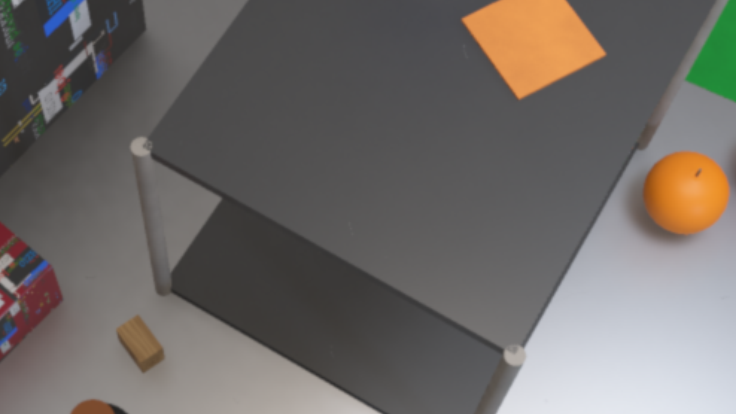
How distant is point 675,255 from point 49,267 in centimetres? Round it. 49 cm
What's the distance to the tile located at 532,37 from the camera position in centimetres? Round it. 93 cm
How far away does point 200,364 sit from the point where this was shot in centimetres? Round it. 107 cm
Depth of point 6,309 from the viewer in centimetres? Round it. 101 cm
Checking: how far is point 675,255 from my camera right now in centimetres? Round it. 114 cm
I'd like the distance from the camera to point 161,316. Measure in centimetres. Round it. 108 cm
